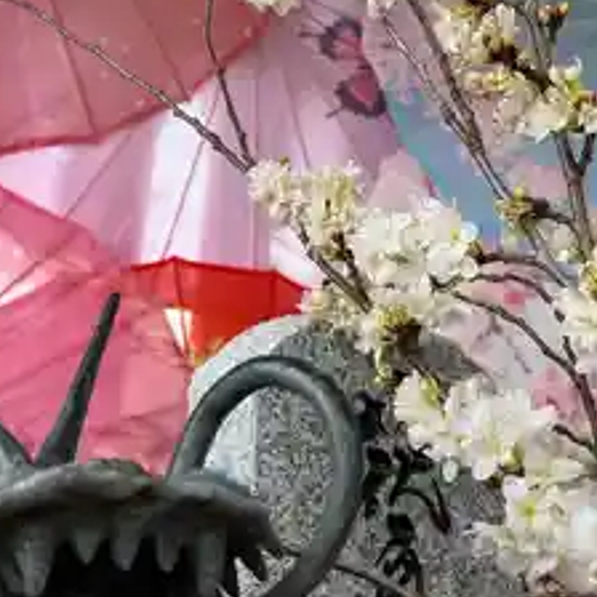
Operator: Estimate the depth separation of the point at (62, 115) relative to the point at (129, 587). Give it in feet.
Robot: roughly 4.7 feet
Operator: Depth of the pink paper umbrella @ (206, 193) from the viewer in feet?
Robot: roughly 9.8 feet
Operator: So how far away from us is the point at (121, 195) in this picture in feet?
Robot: roughly 9.8 feet
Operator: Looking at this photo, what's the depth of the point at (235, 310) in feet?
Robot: roughly 9.7 feet
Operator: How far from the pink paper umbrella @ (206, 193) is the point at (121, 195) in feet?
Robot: roughly 0.4 feet
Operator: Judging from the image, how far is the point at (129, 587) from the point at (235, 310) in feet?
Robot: roughly 4.6 feet
